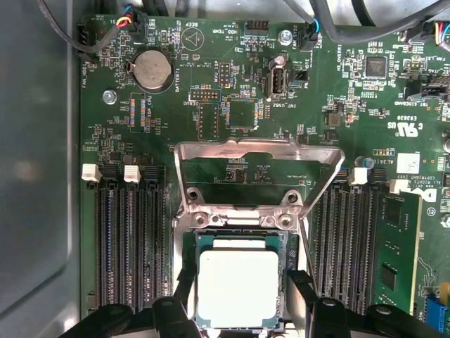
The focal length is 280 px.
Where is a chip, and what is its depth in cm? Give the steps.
Pixel: (375, 63)
Opposite edges: (376, 56), (376, 77)
Size in pixels = 77 - 56 = 21 px
Actual size ≈ 1.2 cm
Depth = focal length × actual size / size in pixels = 280 × 1.2 / 21 = 16.0 cm
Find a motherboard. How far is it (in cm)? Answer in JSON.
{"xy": [174, 81], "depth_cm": 15.5}
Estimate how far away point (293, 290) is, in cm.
12.5
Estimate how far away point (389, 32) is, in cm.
14.8
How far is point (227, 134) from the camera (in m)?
0.157
